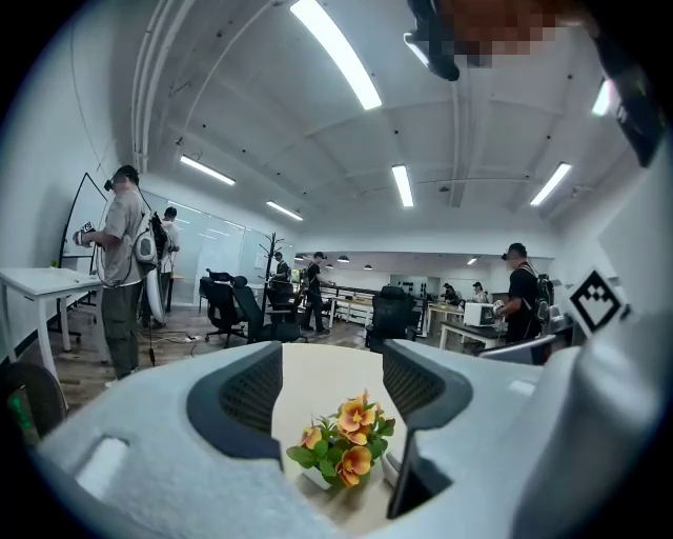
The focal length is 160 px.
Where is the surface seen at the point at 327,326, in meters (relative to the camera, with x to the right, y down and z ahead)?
(-0.200, 1.468, 3.725)

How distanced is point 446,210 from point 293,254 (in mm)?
5095

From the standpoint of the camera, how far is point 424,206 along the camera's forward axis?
12.536 feet

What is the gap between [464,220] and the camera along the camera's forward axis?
3251 mm

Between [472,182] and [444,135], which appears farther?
[472,182]

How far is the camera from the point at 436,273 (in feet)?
15.63

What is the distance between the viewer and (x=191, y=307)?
302.2cm

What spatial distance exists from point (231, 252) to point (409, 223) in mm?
4931

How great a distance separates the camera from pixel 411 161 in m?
2.67

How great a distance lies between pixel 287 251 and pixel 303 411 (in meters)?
5.55

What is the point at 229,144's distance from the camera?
2.58m

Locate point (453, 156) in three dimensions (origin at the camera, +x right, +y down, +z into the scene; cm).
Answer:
(218.3, -204.8, 217.9)

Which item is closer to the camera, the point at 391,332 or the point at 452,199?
the point at 391,332

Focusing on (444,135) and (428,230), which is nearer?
(444,135)

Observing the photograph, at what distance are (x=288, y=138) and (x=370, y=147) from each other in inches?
63.04

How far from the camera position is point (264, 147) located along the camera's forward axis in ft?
9.07

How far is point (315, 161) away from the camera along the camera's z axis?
3.17 metres
